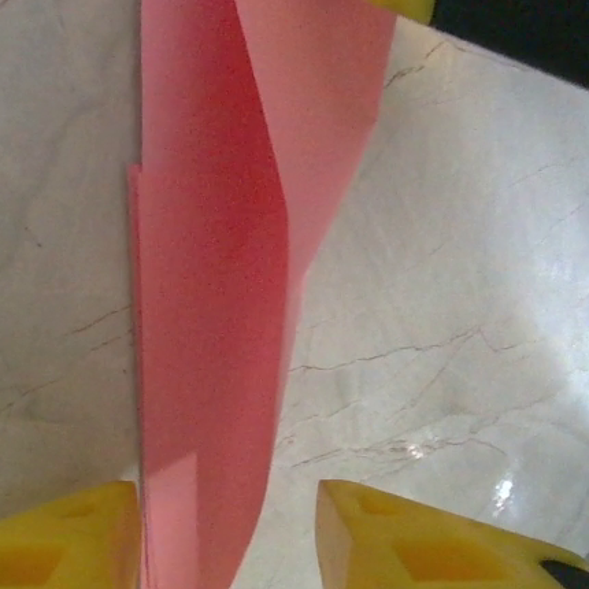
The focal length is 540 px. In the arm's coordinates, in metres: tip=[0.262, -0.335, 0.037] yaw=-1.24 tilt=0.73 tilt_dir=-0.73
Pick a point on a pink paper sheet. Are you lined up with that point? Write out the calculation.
Pink paper sheet: pixel (265, 67)
Going straight down, the gripper lands at: (176, 477)
Offset right in the image ≈ 0.017 m
Offset up in the image ≈ 0.079 m
Image right, in the arm's axes = (cos(yaw), sin(yaw)) = (cos(-1.24), sin(-1.24)) = (0.325, -0.946)
Image up, in the arm's axes = (-sin(yaw), cos(yaw)) = (0.946, 0.325)
Move = offset right × image right + offset up × image up = 0.017 × (0.325, -0.946) + 0.079 × (0.946, 0.325) = (0.080, 0.010) m
New position = tip + move = (0.262, -0.335) + (0.080, 0.010) = (0.342, -0.325) m
Length of the move = √(0.080² + 0.010²) = 0.081 m
Lined up (within 0.02 m)? 0.081 ≥ 0.02, so no
